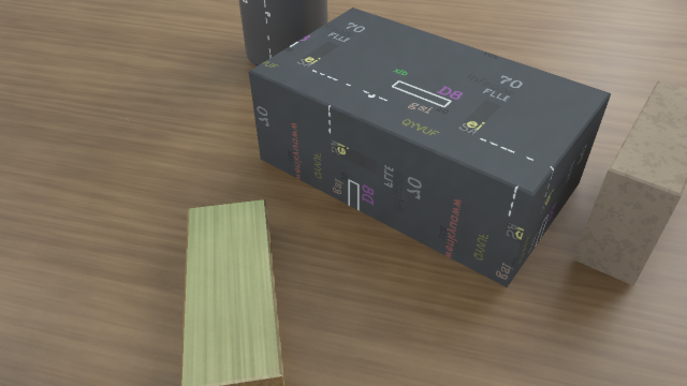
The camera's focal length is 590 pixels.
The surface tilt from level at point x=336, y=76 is 0 deg.
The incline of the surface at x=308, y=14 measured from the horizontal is 90 deg.
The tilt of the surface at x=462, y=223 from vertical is 0 deg.
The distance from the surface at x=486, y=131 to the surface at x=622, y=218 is 61 mm.
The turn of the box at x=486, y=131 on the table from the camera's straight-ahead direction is 52 deg.
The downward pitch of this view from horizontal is 43 deg.
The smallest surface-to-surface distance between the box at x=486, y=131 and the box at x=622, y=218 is 14 mm.
